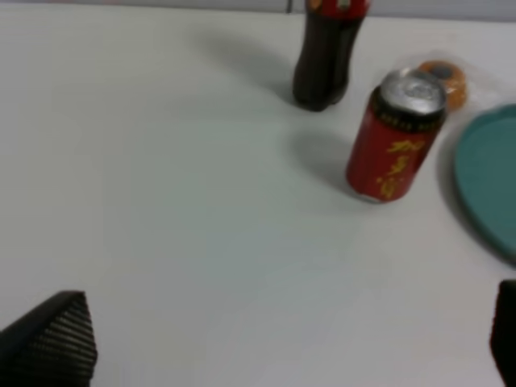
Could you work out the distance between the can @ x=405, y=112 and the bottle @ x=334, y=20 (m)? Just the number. 0.11
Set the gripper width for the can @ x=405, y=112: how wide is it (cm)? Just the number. 6
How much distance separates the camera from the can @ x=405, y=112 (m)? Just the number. 0.38
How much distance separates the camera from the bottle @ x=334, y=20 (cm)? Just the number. 43
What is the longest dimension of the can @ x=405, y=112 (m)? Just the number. 0.12
